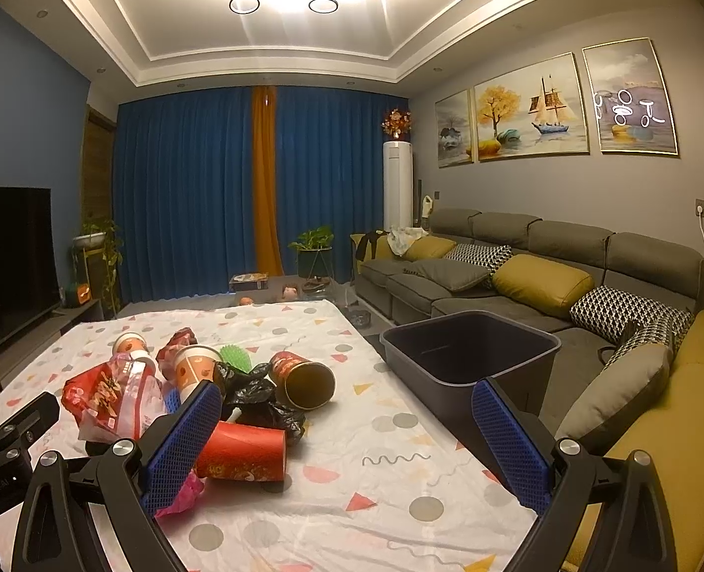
depth from camera for point (346, 232)
Roughly is fine. -> Approx. 3.6 metres
depth from camera for point (542, 223)
Roughly is fine. -> Approx. 1.8 metres
depth from camera for point (383, 96)
Roughly is fine. -> Approx. 3.4 metres
depth from camera for point (210, 211)
Roughly is fine. -> Approx. 3.1 metres
